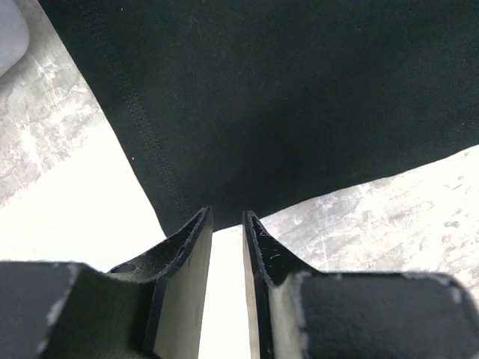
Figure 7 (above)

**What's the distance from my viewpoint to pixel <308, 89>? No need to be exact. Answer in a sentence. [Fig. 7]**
The camera sees pixel <308, 89> at a depth of 14 centimeters.

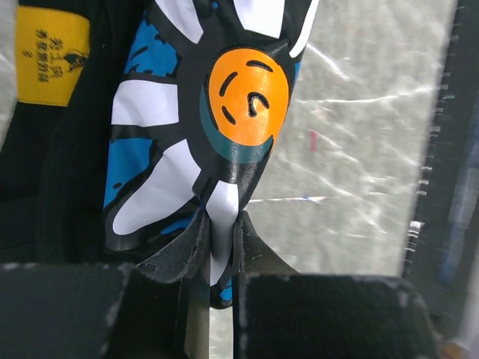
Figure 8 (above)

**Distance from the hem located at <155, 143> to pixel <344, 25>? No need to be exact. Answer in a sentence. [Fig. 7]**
The direct distance between pixel <344, 25> and the hem located at <155, 143> works out to 11 centimeters.

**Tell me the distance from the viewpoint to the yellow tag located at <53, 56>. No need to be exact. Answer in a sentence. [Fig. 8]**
The depth at the yellow tag located at <53, 56> is 15 centimeters.

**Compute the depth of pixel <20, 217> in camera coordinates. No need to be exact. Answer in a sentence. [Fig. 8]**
Measured from the camera, pixel <20, 217> is 17 centimeters away.

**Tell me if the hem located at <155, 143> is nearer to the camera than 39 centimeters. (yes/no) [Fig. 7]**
yes

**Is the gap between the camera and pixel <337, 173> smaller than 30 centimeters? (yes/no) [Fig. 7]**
yes

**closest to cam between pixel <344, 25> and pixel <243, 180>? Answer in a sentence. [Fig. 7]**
In the comparison between pixel <344, 25> and pixel <243, 180>, the closer to the camera is pixel <344, 25>.

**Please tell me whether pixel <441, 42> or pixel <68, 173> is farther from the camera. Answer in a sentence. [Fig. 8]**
Comparing pixel <68, 173> and pixel <441, 42>, the more distant object is pixel <441, 42>.

